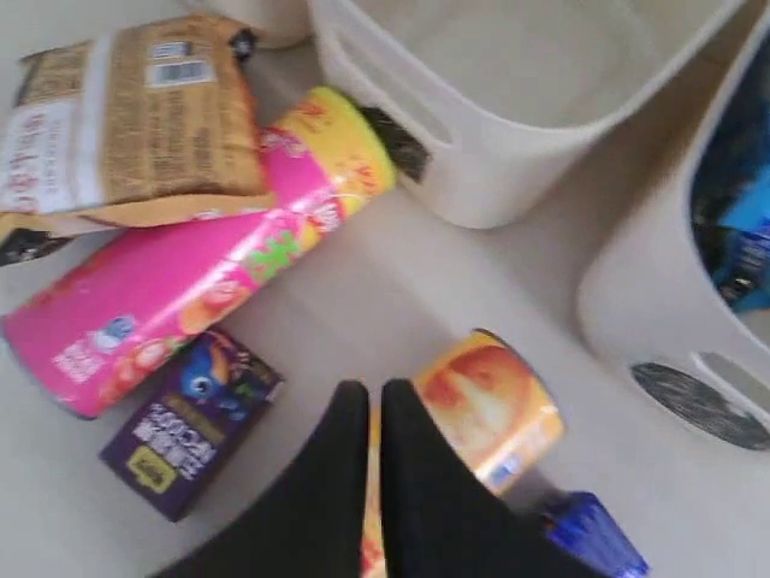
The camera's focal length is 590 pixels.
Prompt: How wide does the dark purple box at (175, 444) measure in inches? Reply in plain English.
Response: The dark purple box at (175, 444): about 1.9 inches.

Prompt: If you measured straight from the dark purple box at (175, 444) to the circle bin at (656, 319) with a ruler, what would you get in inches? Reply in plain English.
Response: They're about 9.3 inches apart.

